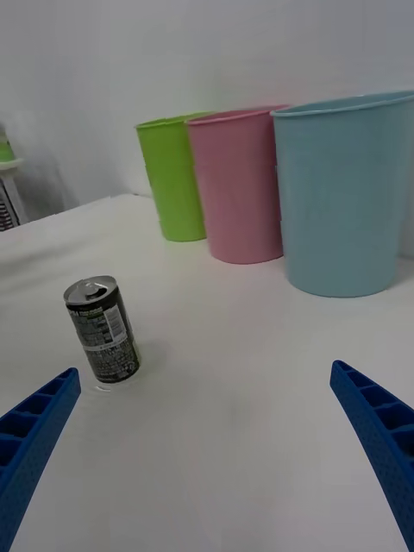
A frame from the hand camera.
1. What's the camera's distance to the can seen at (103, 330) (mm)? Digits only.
324
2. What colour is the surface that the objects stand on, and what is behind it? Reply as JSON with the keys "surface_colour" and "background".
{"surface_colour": "white", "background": "pale wall"}
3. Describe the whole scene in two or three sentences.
A small dark can stands on a white surface, with three bins in a row behind it against a pale wall. The bins are green, pink and light blue. Two blue gripper fingers reach in from the lower left and lower right edges.
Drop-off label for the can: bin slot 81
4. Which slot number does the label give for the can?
The label gives slot 81 for the can.
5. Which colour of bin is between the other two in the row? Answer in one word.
Pink
